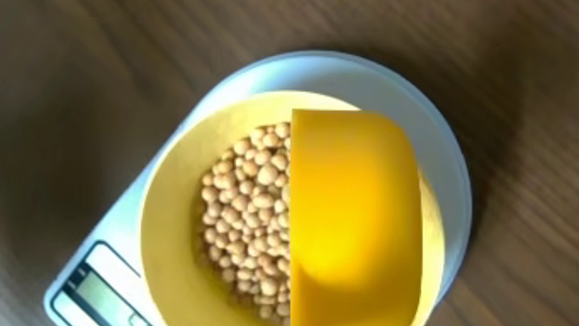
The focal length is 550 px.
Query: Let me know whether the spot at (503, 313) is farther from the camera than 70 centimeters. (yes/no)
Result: no
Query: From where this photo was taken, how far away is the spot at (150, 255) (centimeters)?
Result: It's about 22.1 centimeters away.
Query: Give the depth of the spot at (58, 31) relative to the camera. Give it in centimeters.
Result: Roughly 30.8 centimeters.
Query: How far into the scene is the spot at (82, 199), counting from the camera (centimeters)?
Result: Estimated at 31.0 centimeters.
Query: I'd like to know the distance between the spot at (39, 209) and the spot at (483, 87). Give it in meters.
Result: Roughly 0.250 meters in a straight line.
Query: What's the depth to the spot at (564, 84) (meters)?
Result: 0.273 meters.
